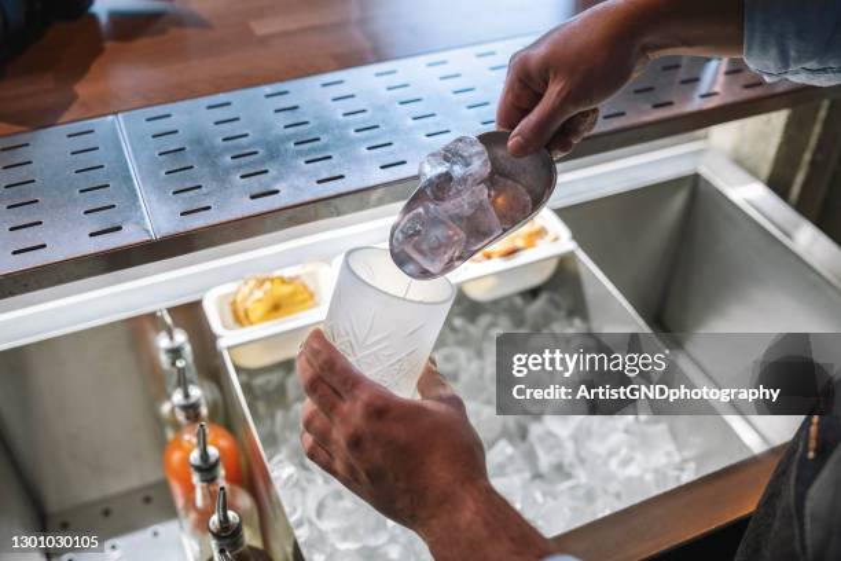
To fit around the metal pump nozzle seen at column 226, row 525, the fingers should spread 1.0 inches.
The vector from the stainless steel scoop seen at column 502, row 167 to the metal pump nozzle seen at column 226, row 525 has a length of 14.0 inches.
The camera sees the white plastic condiment container seen at column 271, row 332 at a depth of 46.0 inches.
A grasp on the metal ice scoop seen at column 469, row 208 requires a jaw opening of about 2.9 inches.
Of the metal pump nozzle seen at column 226, row 525 and the ice cube seen at column 429, row 238, the shallower in depth is the ice cube.
A gripper closing on the white plastic condiment container seen at column 271, row 332 needs an opening of about 4.5 inches.
